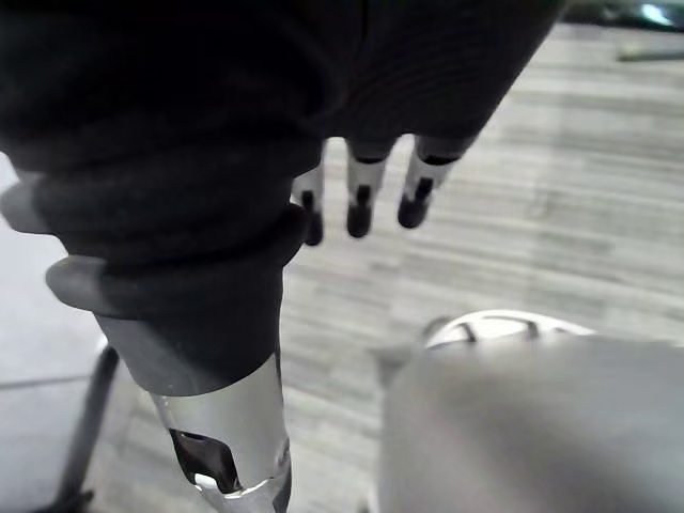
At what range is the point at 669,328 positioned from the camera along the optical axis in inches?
18.66

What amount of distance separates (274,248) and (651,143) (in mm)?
734

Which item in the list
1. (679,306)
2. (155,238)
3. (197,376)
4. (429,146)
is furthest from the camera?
(679,306)

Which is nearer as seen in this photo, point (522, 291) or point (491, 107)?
point (491, 107)

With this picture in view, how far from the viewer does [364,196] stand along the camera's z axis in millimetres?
168

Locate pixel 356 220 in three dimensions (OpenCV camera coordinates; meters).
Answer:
(0.015, -0.030, 0.195)

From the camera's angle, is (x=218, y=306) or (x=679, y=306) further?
(x=679, y=306)

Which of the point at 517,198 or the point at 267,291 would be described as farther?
the point at 517,198

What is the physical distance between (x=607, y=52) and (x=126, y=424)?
3.979ft

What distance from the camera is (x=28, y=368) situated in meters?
0.552

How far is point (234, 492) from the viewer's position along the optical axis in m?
0.126

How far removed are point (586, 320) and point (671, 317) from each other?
4.54 inches

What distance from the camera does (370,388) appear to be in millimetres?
586

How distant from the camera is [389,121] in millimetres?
68

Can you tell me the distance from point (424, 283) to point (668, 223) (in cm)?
38.4

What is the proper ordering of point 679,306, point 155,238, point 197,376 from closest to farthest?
point 155,238 < point 197,376 < point 679,306

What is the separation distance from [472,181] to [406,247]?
16.9 centimetres

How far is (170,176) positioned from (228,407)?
0.199 ft

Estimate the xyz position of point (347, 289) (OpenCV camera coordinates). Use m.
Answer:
(0.032, 0.037, 0.628)

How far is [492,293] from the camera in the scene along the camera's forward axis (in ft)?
1.807

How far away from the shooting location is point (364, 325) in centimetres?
60.7

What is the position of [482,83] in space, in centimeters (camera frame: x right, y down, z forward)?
(2.9, -3.6, 6.3)

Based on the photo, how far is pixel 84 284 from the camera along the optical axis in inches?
2.09
